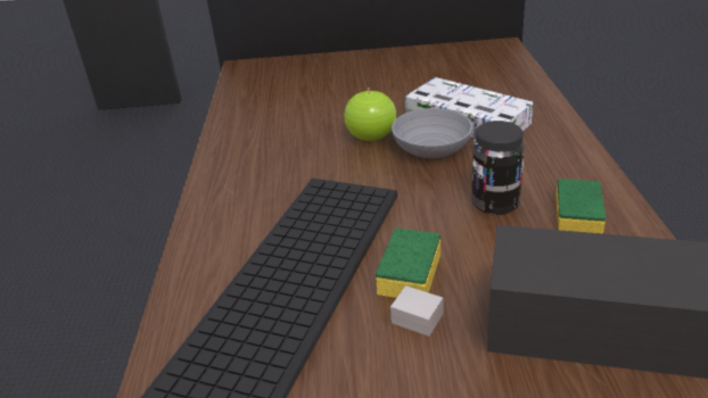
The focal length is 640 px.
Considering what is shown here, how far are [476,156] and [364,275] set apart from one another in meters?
0.21

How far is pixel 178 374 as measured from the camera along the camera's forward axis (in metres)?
0.63

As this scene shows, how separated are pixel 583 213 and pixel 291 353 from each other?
39.6 centimetres

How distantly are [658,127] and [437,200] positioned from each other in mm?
2182

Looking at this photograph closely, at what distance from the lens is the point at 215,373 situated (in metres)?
0.63

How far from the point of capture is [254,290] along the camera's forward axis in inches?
28.50

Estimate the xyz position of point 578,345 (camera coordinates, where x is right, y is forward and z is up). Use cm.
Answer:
(21.7, 60.8, -14.1)

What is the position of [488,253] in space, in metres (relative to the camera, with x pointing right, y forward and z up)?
(0.165, 0.771, -0.066)

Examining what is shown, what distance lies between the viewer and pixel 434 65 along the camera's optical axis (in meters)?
1.26

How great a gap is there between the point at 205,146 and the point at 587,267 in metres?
0.66

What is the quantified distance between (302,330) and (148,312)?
0.19 m

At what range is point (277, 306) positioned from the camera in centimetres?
70.3

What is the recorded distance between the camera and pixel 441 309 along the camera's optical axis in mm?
682

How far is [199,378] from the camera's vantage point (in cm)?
62.9

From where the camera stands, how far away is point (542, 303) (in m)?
0.59

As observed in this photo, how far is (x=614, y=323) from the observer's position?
0.58 m

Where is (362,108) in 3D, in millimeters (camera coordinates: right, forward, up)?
(14, 975, 140)
